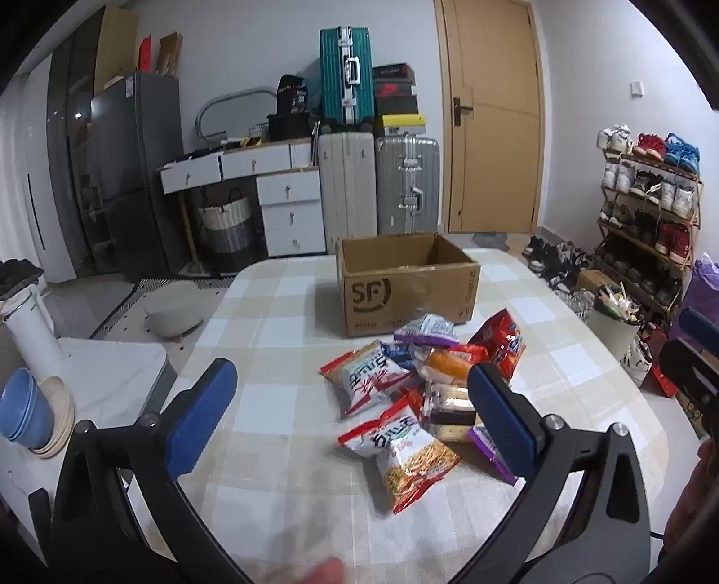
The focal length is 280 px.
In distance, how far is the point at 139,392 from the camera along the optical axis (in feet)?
1.298

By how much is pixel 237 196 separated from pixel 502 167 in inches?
82.76

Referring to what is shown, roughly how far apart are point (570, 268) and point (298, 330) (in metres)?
1.736

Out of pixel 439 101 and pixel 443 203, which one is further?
pixel 443 203

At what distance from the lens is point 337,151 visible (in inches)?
54.35

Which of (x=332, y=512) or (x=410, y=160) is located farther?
(x=410, y=160)

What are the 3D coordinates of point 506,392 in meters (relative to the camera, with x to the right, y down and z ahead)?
(0.052, 0.038, 0.078)

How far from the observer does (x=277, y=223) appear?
5.218 feet

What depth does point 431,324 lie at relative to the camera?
1.136 feet

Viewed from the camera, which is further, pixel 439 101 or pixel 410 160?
pixel 439 101

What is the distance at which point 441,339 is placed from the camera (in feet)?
1.050

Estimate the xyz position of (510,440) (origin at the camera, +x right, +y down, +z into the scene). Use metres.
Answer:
(0.050, 0.050, 0.066)

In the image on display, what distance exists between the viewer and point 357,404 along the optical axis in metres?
0.286

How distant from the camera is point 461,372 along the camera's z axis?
279mm

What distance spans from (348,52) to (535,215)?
2.129 meters

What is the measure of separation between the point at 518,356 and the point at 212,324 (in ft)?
1.699

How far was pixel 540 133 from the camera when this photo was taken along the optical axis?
5.834ft

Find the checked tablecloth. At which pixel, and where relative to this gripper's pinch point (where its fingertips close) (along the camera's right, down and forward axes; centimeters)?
(279, 360), offset (-10.9, 8.1, 25.8)
